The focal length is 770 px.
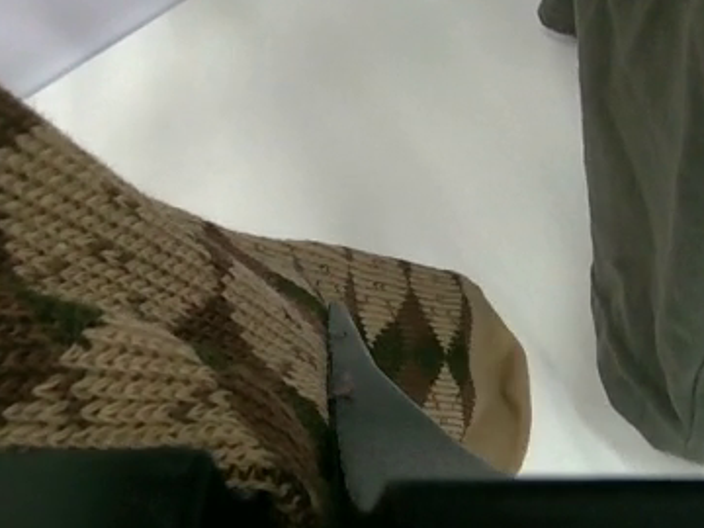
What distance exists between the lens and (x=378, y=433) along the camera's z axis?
0.281ft

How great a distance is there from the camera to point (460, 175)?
0.384 m

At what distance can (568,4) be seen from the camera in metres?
0.376

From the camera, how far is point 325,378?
0.344 ft

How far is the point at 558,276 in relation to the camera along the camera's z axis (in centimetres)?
33.8

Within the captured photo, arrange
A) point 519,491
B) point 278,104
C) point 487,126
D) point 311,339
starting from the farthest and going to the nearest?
1. point 278,104
2. point 487,126
3. point 311,339
4. point 519,491

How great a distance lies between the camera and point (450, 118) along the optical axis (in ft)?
1.328

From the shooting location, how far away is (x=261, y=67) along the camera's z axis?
19.09 inches

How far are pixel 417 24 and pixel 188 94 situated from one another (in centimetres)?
15.8

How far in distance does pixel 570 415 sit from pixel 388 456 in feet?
0.806

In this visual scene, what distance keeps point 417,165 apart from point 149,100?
0.214m

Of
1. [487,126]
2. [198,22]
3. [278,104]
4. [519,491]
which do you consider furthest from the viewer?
[198,22]

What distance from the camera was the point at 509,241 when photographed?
0.355m

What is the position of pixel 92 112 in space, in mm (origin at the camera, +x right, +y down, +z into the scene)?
(-184, -108, 527)

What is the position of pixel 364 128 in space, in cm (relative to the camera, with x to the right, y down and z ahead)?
(0.7, -7.6, 42.4)

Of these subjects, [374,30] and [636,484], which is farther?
[374,30]

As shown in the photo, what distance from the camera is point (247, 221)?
1.379 feet

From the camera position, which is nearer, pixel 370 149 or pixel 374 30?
pixel 370 149

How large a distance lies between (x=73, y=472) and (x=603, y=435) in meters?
0.291

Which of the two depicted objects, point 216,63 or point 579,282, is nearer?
point 579,282

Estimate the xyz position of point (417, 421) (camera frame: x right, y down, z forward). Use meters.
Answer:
(0.008, 0.018, 0.091)

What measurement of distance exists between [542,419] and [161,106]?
0.326 m
